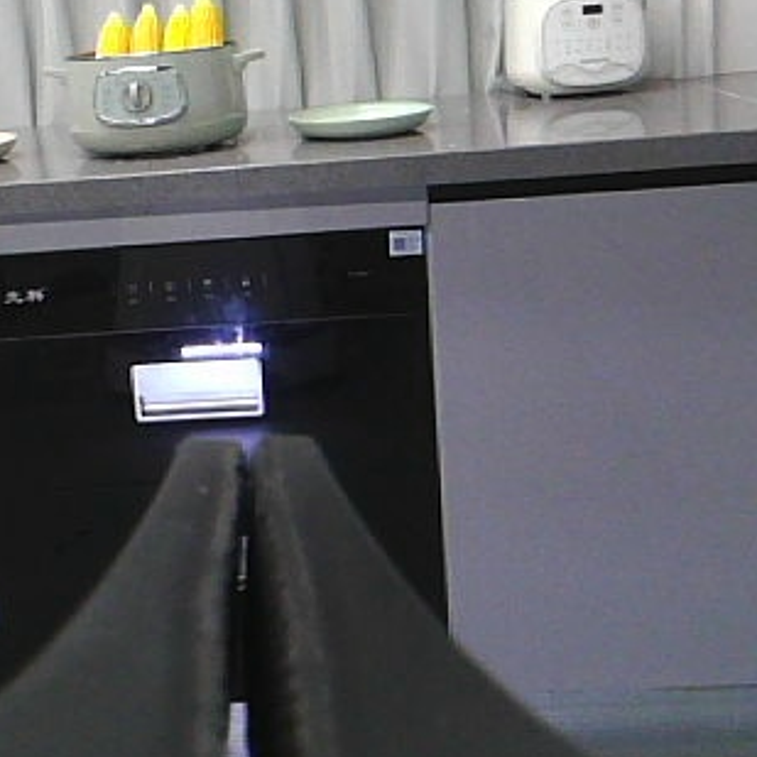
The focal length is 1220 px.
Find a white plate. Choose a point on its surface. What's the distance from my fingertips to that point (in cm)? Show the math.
Where the fingertips would meet: pixel (251, 527), depth ≈ 12.0 cm
White plate: pixel (388, 116), depth ≈ 170.4 cm
Forward = object depth - fingertip depth = 170.4 - 12.0 = 158.4 cm
Right of the fingertips ≈ 19.2 cm
Down from the fingertips ≈ -17.9 cm
Straight-line distance = √(forward² + right² + down²) = √(158.4² + 19.2² + (-17.9)²) = 160.6 cm
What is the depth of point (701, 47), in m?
2.004
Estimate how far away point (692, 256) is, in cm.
145.4
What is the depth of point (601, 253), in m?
1.460
